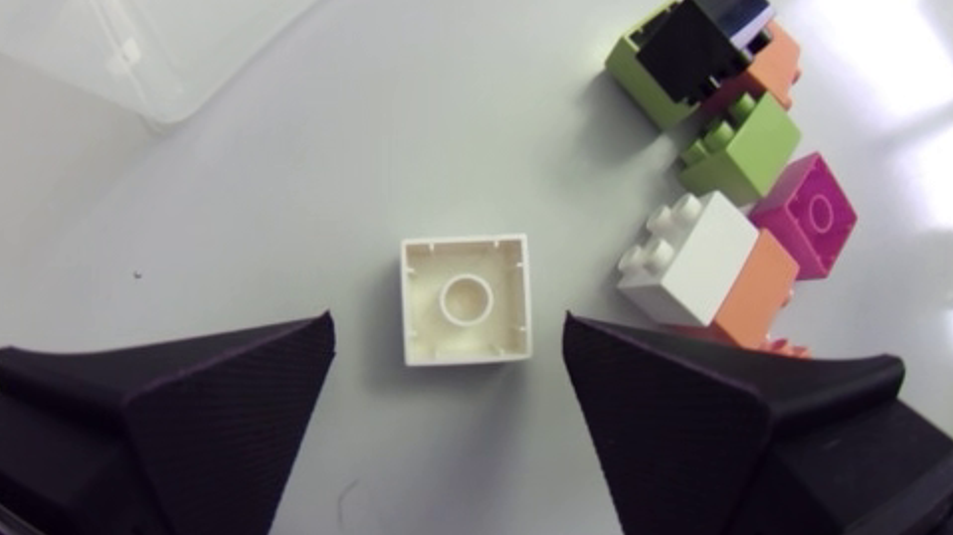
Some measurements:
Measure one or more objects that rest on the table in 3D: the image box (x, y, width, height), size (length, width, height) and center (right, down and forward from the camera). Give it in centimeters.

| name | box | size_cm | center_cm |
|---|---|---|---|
| white square toy block | [617, 191, 141, 135] | [3.5, 2.7, 3.2] | [5.7, -0.1, 12.3] |

